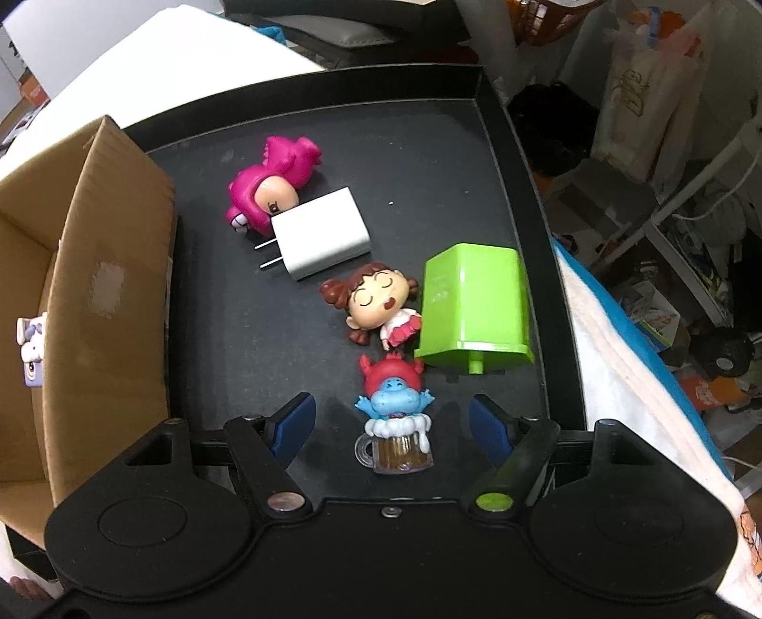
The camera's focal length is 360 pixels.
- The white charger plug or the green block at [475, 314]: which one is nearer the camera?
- That's the green block.
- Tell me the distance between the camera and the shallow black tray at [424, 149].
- I'd estimate 215 millimeters.
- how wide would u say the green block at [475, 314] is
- Maybe 48 millimeters.
